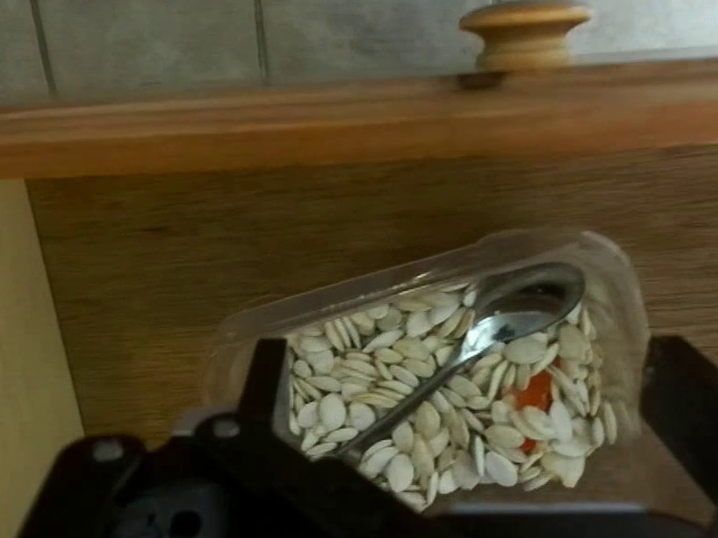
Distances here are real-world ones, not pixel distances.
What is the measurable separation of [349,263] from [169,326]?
4.18 inches

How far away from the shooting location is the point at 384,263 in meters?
0.332

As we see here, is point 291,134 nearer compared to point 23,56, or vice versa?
point 291,134

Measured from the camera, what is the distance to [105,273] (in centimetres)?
34.9

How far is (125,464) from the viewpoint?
4.03 inches

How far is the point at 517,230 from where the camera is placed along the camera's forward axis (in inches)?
12.35

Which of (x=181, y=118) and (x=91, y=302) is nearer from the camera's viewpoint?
(x=181, y=118)

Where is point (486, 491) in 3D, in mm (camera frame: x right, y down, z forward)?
(62, 108, 321)

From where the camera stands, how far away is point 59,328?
36.8 cm

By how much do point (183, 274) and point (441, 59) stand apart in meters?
0.169

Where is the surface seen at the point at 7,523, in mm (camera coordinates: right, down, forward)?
(-176, 128, 327)

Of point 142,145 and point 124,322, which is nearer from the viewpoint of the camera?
point 142,145

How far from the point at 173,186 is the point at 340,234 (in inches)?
3.40

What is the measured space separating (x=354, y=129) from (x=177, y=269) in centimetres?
17.7

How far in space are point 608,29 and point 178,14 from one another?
8.09 inches

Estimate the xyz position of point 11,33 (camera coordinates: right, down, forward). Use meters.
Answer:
(-0.181, -0.122, 0.341)

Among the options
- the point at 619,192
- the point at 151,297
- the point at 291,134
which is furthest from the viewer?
the point at 151,297

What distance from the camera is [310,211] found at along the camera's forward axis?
0.325 metres

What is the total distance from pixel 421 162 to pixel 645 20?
0.118 metres

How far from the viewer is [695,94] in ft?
0.620

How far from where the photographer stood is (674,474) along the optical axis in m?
0.344

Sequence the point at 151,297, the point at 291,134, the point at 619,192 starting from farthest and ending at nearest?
the point at 151,297 > the point at 619,192 > the point at 291,134

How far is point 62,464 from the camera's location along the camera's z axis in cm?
10.3
